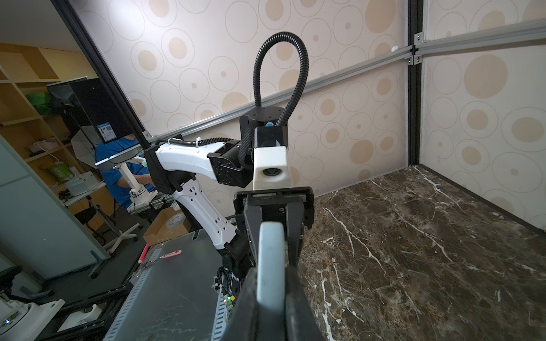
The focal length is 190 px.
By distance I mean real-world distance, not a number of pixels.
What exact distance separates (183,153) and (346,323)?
0.500 meters

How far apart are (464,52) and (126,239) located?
324.7 centimetres

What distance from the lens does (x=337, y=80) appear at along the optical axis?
27.47 inches

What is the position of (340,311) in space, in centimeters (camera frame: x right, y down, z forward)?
(15.9, 31.7, 45.0)

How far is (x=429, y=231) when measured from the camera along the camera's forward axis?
54.6 centimetres

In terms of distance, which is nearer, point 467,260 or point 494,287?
point 494,287

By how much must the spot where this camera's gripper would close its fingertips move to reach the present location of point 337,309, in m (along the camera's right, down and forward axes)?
(0.155, 0.265, 0.362)

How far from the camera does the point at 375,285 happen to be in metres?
0.475

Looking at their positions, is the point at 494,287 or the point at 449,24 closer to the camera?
the point at 494,287

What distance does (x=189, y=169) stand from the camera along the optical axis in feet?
1.288

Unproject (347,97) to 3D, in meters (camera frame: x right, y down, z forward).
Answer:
(0.291, -0.259, 0.741)

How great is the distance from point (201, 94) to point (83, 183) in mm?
2258

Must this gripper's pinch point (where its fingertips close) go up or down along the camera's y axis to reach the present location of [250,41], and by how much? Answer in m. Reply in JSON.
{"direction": "up", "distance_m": 0.450}

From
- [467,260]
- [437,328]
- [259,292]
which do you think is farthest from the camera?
[467,260]

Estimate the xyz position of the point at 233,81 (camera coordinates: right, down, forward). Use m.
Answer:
(-0.142, -0.292, 0.687)

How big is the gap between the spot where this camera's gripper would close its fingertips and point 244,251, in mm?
496

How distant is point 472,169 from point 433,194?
0.132 meters

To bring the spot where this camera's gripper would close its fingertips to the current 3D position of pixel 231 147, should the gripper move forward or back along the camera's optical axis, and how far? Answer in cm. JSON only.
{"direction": "forward", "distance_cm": 26.9}

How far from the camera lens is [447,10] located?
552 mm

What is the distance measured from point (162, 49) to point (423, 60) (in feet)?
2.956

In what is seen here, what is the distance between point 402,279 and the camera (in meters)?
0.466

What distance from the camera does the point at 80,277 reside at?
6.730ft

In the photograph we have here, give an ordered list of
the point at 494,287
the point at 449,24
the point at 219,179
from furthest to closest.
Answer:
the point at 449,24 > the point at 494,287 > the point at 219,179

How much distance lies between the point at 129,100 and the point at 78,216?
8.342ft

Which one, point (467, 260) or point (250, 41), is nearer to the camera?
point (467, 260)

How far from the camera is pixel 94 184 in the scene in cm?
213.1

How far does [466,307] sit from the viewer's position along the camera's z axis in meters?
0.389
